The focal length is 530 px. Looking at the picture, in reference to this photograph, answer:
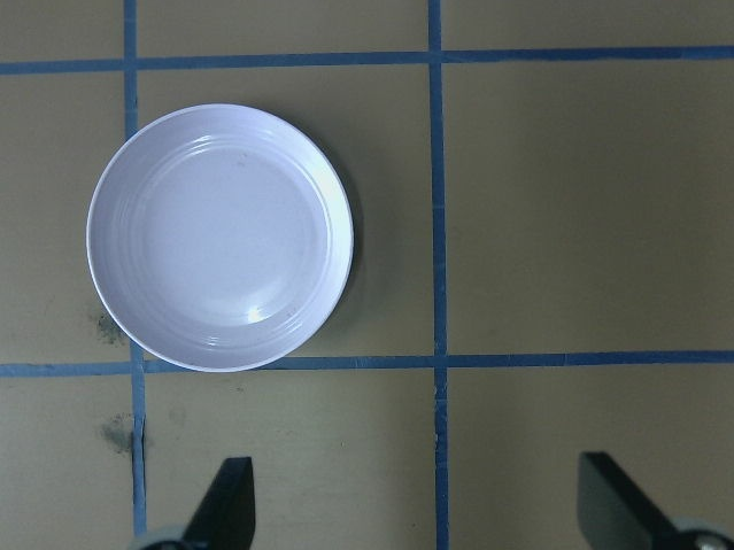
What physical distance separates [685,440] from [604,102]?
0.890 ft

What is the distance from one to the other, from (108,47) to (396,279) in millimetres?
292

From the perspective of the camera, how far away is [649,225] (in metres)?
0.409

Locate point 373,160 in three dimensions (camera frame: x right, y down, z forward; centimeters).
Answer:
(0.5, -9.0, 41.5)

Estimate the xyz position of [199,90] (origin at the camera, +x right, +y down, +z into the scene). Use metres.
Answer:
(-0.132, -0.145, 0.418)

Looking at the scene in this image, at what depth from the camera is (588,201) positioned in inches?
16.16

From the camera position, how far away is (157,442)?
0.423 meters

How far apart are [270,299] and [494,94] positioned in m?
0.236

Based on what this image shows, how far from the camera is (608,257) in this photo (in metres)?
0.411

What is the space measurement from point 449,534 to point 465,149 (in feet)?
0.991

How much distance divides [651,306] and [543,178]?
5.12 inches

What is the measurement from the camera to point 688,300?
40.9 cm

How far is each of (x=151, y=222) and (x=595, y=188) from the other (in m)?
0.346

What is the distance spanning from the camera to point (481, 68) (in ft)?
1.350

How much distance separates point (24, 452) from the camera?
0.426 metres

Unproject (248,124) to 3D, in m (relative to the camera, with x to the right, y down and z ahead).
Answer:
(-0.089, -0.113, 0.399)

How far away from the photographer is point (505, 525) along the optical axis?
16.38 inches

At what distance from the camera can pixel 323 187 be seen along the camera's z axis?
0.403 meters
